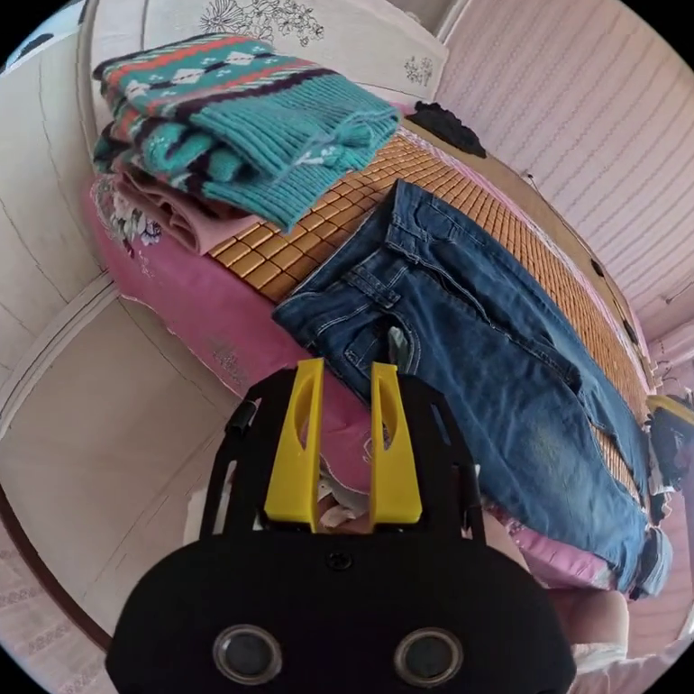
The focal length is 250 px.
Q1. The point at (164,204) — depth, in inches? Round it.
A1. The camera is 12 inches from the point at (164,204).

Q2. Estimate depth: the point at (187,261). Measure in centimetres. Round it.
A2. 31 centimetres.

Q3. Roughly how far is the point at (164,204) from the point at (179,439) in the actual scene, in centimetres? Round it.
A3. ~72 centimetres

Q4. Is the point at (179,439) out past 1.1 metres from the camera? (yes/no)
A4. No.

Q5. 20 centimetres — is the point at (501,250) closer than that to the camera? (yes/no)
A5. No.

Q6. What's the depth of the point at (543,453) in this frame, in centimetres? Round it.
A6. It's about 31 centimetres away.

